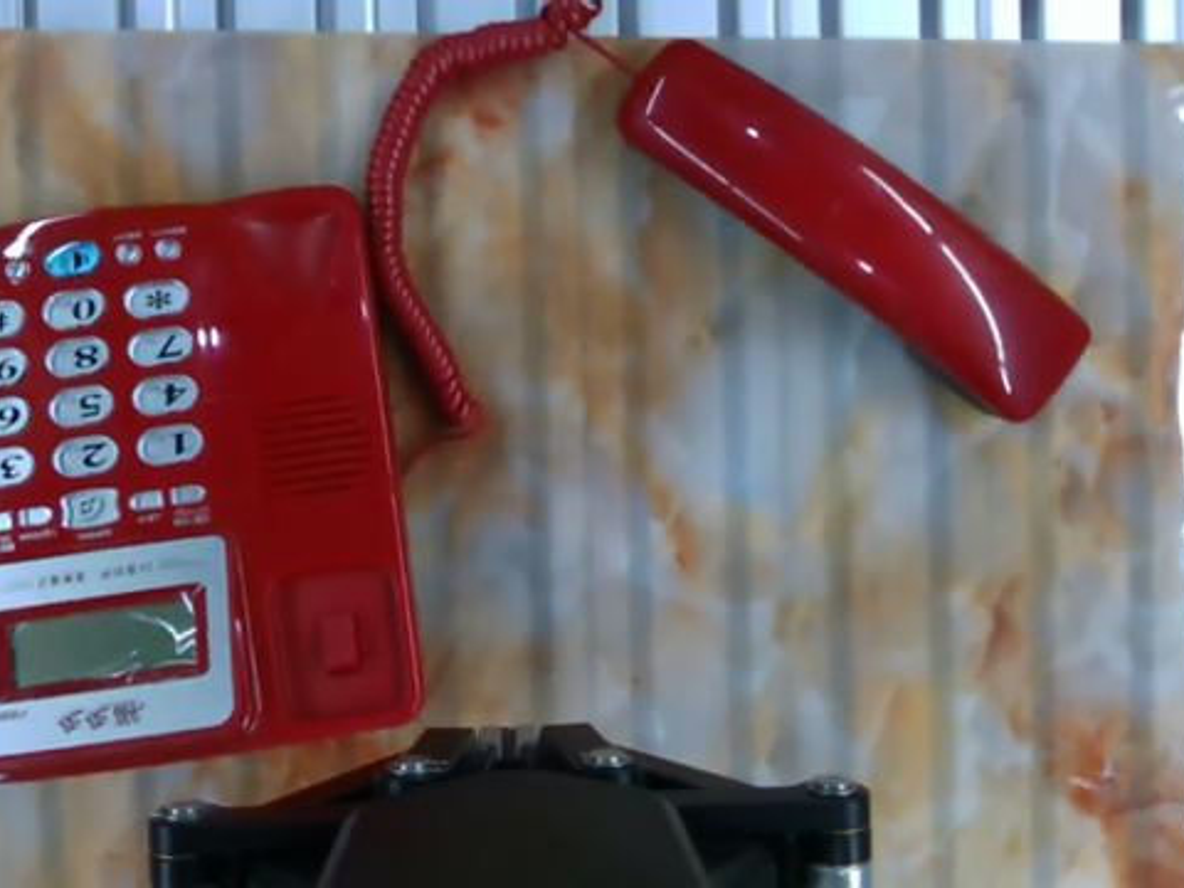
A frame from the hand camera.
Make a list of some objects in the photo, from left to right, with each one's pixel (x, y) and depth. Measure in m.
1. red coiled cord: [442, 60], 0.431 m
2. red telephone handset: [837, 205], 0.403 m

